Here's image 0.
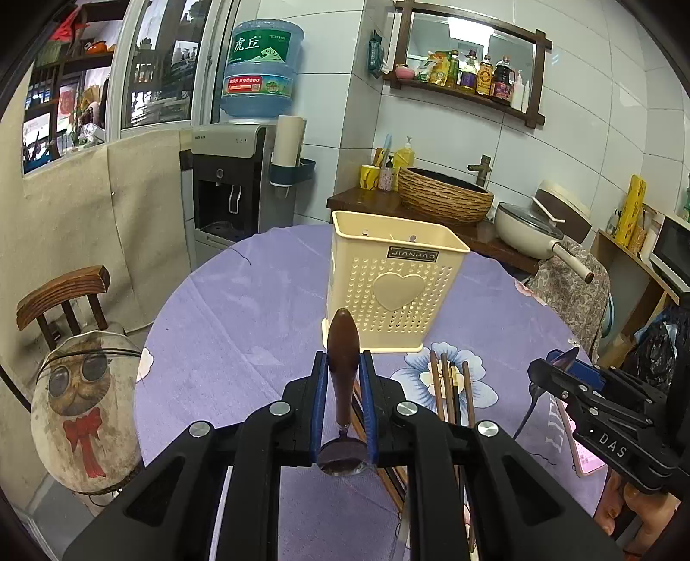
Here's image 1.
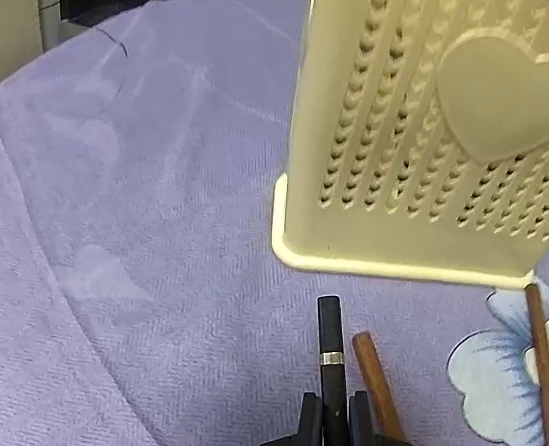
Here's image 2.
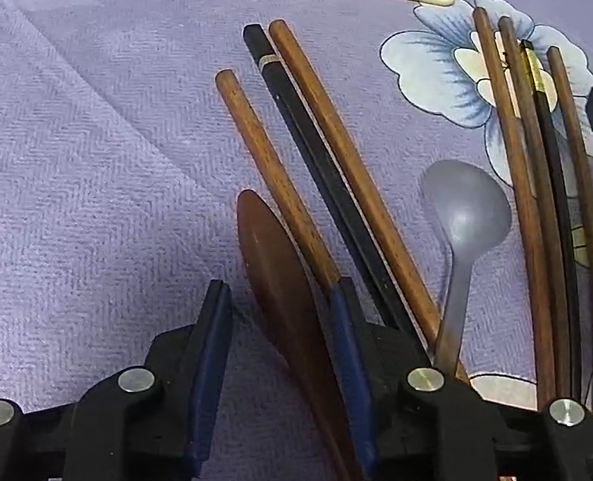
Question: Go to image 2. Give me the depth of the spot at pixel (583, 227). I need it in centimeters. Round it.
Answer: Close to 17 cm.

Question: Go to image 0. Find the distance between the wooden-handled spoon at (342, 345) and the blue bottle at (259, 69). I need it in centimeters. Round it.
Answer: I'd say 90 cm.

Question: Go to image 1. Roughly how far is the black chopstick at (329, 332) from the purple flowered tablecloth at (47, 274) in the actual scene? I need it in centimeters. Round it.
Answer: approx 13 cm

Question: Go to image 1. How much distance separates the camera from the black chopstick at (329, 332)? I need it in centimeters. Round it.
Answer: Close to 13 cm.

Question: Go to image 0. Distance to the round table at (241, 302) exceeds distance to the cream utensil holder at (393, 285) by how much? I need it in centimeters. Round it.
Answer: Just about 10 cm.

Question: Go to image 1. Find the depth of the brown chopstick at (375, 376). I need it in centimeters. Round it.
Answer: That's 15 cm.

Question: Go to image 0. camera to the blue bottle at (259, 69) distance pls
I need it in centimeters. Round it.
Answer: Roughly 59 cm from the viewpoint.

